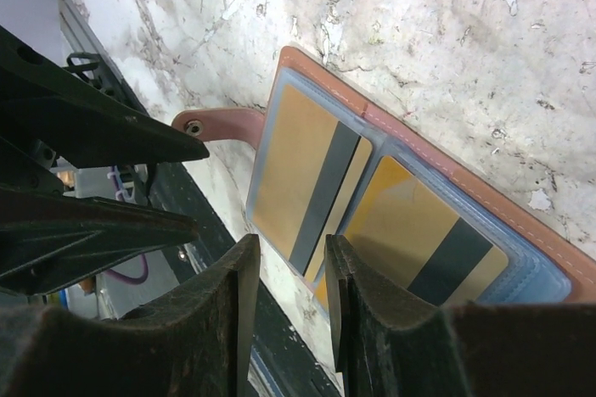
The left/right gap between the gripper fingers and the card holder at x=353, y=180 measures one inch to the right.
